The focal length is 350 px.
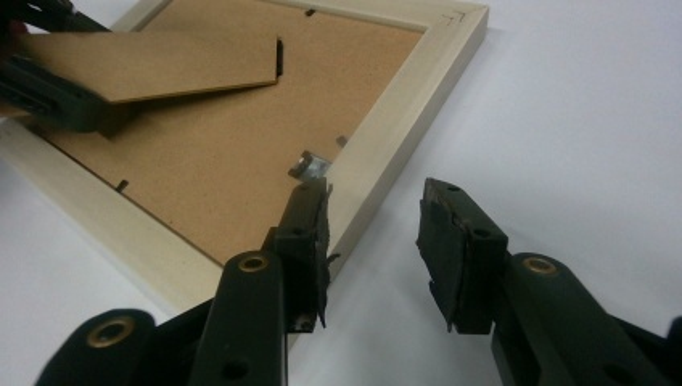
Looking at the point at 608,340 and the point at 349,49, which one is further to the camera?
the point at 349,49

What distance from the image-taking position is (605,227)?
13.4 cm

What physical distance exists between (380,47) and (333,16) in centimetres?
4.4

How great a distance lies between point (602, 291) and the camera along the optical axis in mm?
124

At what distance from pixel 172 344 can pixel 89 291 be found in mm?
149

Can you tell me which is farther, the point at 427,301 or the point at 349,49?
the point at 349,49

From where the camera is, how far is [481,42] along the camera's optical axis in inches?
7.71

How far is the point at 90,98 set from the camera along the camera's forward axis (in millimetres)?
174

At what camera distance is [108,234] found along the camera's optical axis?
0.544ft

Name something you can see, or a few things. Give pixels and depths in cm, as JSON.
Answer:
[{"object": "backing", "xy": [161, 65], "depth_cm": 19.2}]

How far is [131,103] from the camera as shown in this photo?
21.0cm

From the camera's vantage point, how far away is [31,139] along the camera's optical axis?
215mm

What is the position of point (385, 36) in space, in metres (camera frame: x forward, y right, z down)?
(0.194, 0.025, -0.087)

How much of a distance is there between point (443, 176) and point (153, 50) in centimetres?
17.3

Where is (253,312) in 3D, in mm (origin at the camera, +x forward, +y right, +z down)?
(57, -14, 20)

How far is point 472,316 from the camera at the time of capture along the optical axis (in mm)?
77

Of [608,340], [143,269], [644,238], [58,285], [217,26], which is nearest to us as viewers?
[608,340]

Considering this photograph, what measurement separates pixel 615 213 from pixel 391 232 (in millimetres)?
87
